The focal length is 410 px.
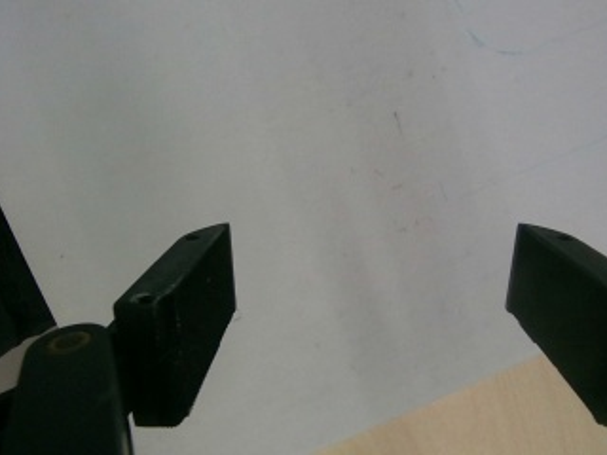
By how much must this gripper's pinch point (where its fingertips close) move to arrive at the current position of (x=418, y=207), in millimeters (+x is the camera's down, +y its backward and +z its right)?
(-19, -150, 57)

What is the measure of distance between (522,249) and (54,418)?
0.330ft

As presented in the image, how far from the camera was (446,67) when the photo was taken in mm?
255

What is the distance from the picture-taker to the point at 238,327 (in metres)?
0.263

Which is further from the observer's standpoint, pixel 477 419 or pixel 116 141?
pixel 477 419

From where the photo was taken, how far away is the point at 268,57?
0.250m

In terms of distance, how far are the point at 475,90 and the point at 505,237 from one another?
99 mm

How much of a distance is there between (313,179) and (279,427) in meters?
0.162

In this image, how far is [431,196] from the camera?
262mm

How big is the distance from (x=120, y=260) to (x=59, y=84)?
107mm

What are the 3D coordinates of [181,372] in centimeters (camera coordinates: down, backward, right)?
(2.6, -7.6, -2.2)

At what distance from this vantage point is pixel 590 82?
0.260 m

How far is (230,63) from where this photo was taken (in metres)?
0.249

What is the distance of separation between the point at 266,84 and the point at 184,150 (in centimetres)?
6.3

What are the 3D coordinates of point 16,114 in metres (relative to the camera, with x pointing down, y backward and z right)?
(-0.065, -0.247, -0.164)

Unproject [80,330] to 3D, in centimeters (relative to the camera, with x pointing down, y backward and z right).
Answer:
(1.7, -7.1, -3.7)

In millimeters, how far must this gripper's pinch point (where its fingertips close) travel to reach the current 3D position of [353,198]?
151

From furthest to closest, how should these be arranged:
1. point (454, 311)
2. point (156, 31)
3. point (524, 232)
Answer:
point (454, 311)
point (156, 31)
point (524, 232)

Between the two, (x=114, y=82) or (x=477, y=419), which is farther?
(x=477, y=419)

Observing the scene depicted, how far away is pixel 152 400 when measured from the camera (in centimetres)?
7.5

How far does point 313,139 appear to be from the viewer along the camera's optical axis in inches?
10.05

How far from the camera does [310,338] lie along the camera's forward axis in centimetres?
26.6

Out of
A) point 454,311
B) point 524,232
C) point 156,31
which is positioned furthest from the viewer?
point 454,311

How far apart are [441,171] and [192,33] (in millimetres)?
173

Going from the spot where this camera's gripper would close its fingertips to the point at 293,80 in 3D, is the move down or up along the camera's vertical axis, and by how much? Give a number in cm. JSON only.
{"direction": "up", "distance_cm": 9.6}

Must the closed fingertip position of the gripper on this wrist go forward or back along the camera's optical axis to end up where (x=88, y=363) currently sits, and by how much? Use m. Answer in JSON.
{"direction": "back", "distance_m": 0.048}

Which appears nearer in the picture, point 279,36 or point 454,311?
point 279,36
